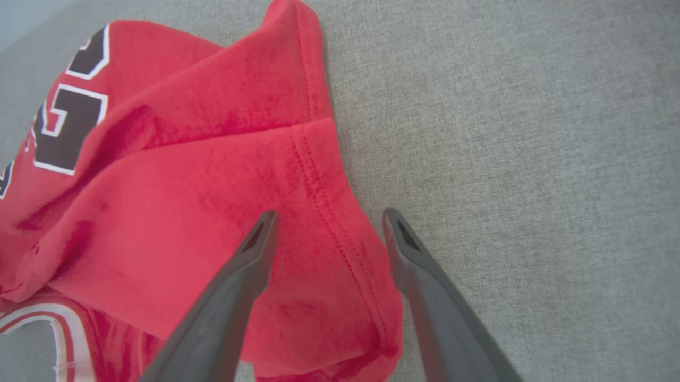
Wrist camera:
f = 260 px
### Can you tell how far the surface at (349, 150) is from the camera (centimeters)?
approximately 14.3 centimeters

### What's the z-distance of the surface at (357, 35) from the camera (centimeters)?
approximately 14.8 centimeters

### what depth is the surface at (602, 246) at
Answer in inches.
approximately 4.5 inches

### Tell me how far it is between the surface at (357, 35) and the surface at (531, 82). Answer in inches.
approximately 3.7 inches

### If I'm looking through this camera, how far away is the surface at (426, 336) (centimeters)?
approximately 6.8 centimeters

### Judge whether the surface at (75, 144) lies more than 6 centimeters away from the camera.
yes

